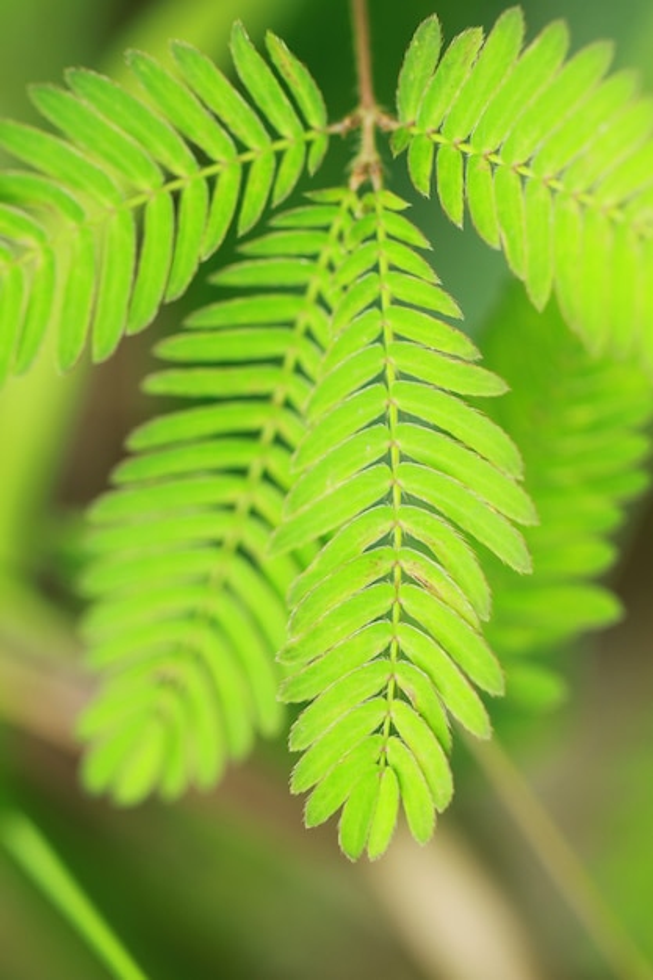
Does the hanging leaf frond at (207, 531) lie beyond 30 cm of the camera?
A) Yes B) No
B

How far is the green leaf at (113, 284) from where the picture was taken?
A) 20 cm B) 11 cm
B

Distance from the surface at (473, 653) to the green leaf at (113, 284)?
3 cm

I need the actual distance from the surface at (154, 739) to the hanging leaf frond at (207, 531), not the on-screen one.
2 cm

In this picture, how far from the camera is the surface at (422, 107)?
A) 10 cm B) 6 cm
A

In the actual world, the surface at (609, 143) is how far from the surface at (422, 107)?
1 cm

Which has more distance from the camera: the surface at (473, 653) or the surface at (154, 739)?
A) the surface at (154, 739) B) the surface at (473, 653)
A

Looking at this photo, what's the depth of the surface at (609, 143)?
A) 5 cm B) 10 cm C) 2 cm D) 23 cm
B

